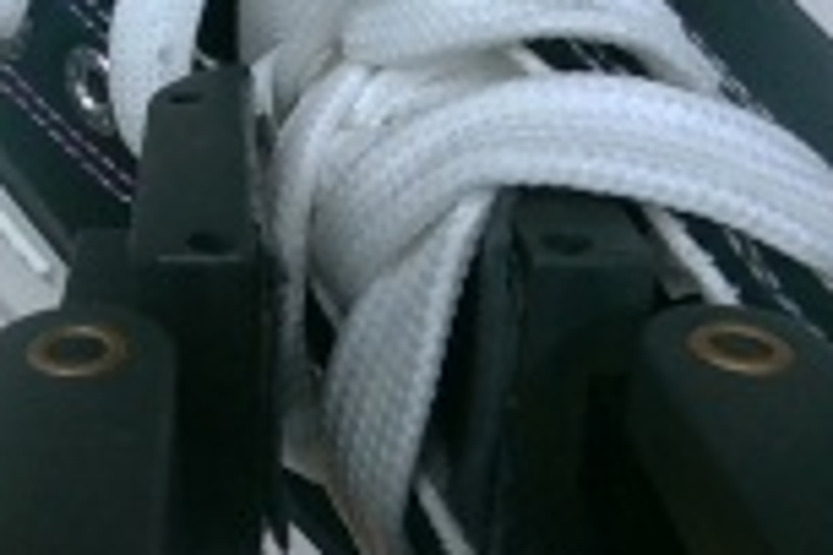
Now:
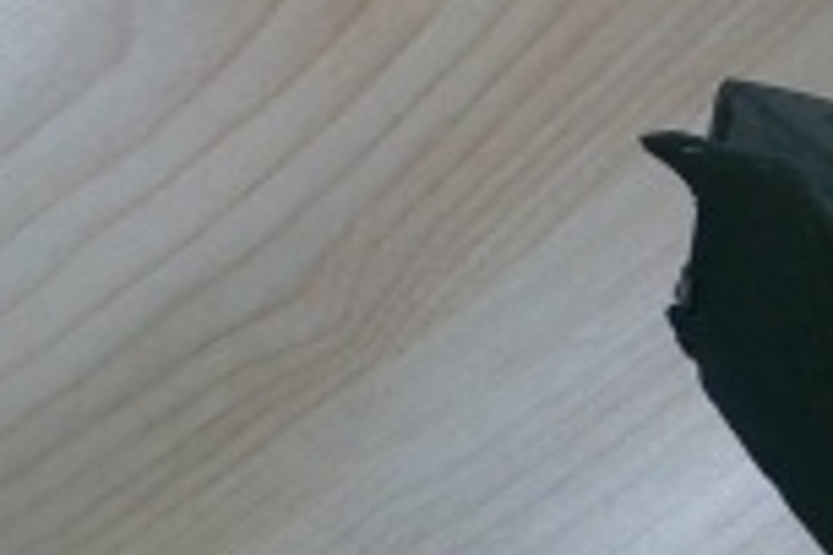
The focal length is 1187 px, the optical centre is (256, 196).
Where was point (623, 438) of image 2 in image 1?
out of view
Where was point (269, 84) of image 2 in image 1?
out of view
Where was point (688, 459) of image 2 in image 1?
out of view
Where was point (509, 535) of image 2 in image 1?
out of view
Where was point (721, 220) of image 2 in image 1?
on the gripper
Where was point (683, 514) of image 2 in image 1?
out of view
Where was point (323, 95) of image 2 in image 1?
out of view
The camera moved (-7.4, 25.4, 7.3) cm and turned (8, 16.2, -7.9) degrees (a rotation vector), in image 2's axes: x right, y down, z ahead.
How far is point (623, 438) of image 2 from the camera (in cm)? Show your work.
In image 1: out of view, so can't triangulate
Depth: about 20.6 cm
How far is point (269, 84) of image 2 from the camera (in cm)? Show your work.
In image 1: out of view, so can't triangulate
Depth: about 21.8 cm
